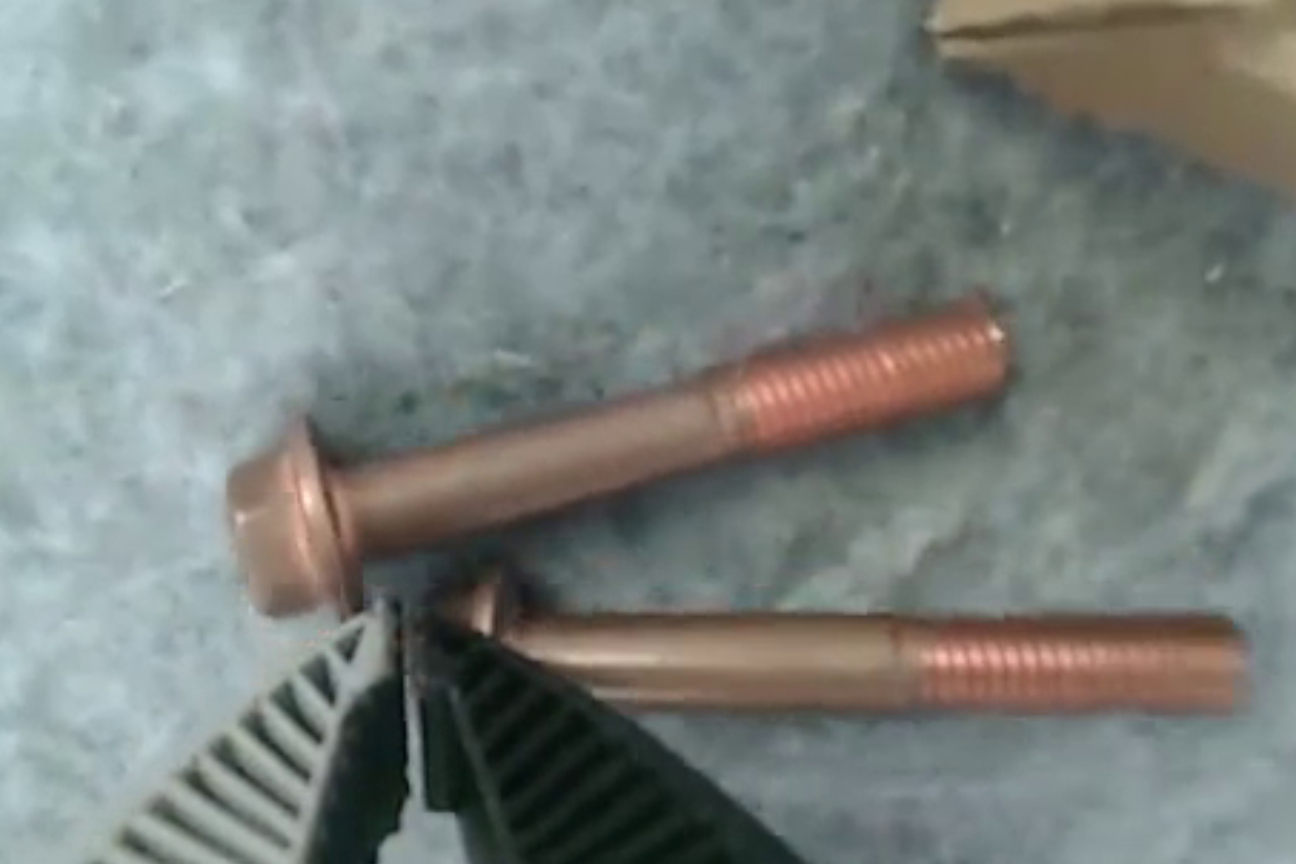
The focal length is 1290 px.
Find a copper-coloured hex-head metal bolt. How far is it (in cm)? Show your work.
Pixel: (307, 519)
Opposite edges: (232, 530), (998, 391)
Size in pixels = sqrt((998 - 232)**2 + (530 - 391)**2) = 779 px
Actual size ~ 7.3 cm
Distance = focal length * actual size / size in pixels = 1290 * 7.3 / 779 = 12.1 cm
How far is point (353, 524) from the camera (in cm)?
11.8
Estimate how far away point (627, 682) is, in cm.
12.4
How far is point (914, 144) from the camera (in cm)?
11.8
